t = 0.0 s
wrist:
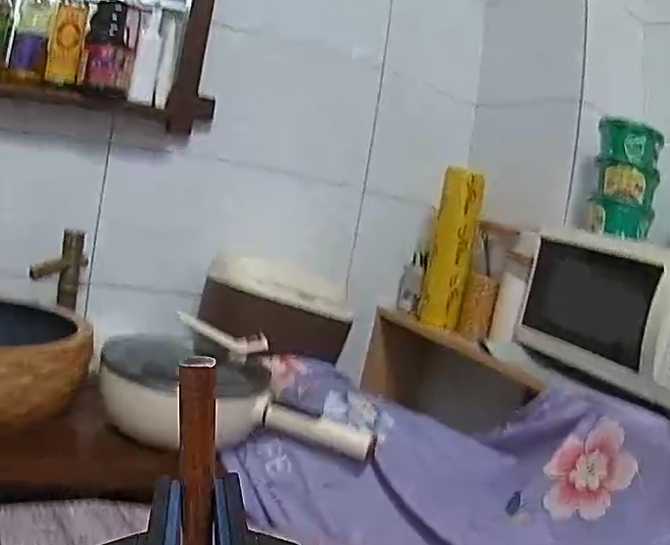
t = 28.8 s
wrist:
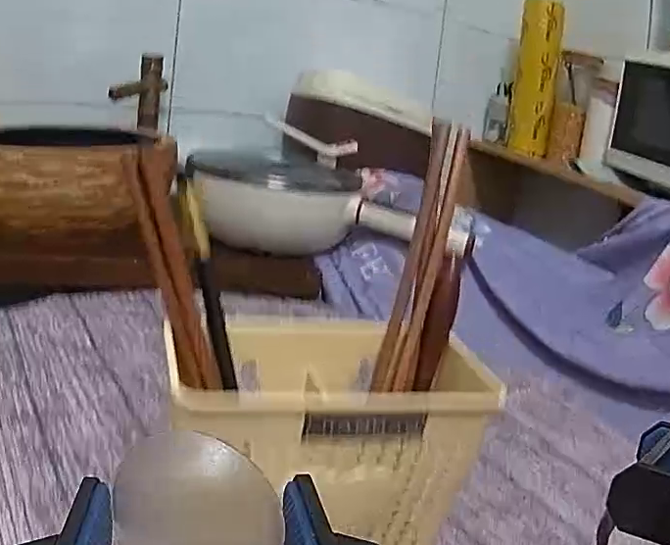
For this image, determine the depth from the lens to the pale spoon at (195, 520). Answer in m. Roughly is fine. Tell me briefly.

That's 0.11 meters.

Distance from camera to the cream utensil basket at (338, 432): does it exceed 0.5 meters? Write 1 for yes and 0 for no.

0

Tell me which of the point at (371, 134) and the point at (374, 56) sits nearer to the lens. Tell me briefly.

The point at (371, 134) is in front.

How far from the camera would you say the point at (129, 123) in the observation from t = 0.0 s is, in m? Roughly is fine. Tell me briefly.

Roughly 1.16 meters from the viewpoint.

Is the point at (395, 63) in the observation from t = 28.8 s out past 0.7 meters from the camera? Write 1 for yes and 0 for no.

1

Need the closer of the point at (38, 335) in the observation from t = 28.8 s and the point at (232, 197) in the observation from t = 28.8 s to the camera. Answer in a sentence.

The point at (38, 335) in the observation from t = 28.8 s sits closer.

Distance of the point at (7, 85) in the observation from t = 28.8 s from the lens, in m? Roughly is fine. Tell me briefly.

Depth: 1.04 meters.

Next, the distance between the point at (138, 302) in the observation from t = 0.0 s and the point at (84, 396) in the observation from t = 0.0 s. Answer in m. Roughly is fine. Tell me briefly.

approx 0.28 meters

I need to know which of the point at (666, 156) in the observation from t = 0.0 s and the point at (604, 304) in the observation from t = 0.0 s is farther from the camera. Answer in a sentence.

The point at (666, 156) in the observation from t = 0.0 s is more distant.

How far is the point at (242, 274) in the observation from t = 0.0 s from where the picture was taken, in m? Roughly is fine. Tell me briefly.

Around 1.11 meters.

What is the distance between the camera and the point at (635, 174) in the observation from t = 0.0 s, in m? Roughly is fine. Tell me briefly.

I'd say 1.07 meters.

